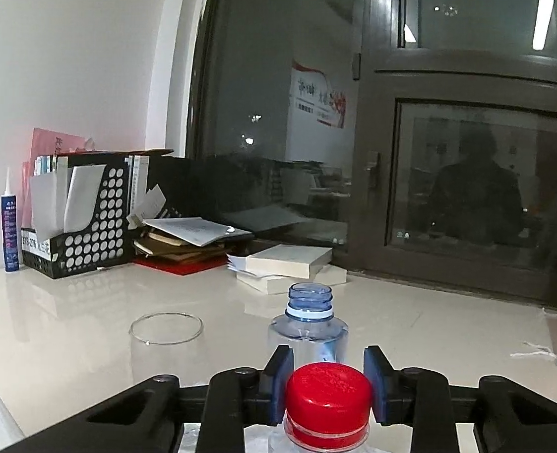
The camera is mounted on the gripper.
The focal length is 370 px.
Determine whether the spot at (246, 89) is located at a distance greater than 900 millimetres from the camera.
Yes.
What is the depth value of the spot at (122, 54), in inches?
Approx. 44.3 inches.
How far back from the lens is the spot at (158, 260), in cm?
Approx. 99.6 centimetres.
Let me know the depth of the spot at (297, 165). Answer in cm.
Approx. 108.6 centimetres.
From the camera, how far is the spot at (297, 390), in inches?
Approx. 4.0 inches.
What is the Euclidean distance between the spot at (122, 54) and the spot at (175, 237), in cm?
Approx. 71.2 centimetres.
